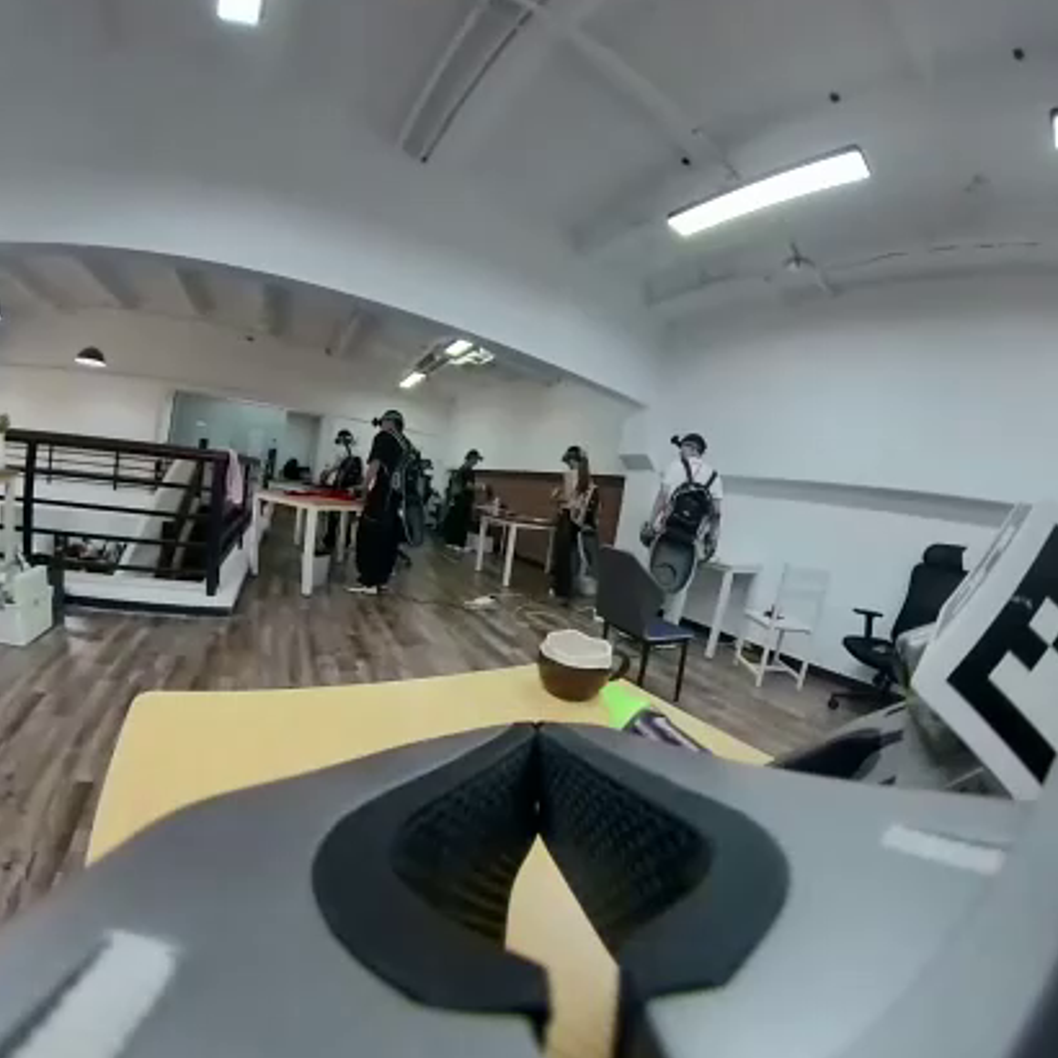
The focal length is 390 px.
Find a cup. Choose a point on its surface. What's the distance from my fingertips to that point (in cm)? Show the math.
Where the fingertips would meet: pixel (567, 714), depth ≈ 11.0 cm
Cup: pixel (579, 664), depth ≈ 47.9 cm
Forward = object depth − fingertip depth = 47.9 − 11.0 = 36.9 cm
Right of the fingertips ≈ 4.1 cm
Down from the fingertips ≈ 11.0 cm
Straight-line distance = √(forward² + right² + down²) = √(36.9² + 4.1² + 11.0²) = 38.7 cm
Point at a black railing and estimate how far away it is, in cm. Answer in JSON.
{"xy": [205, 525], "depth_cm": 221.9}
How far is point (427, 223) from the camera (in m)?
2.501
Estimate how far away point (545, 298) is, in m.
3.230
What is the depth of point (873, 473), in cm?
251.0
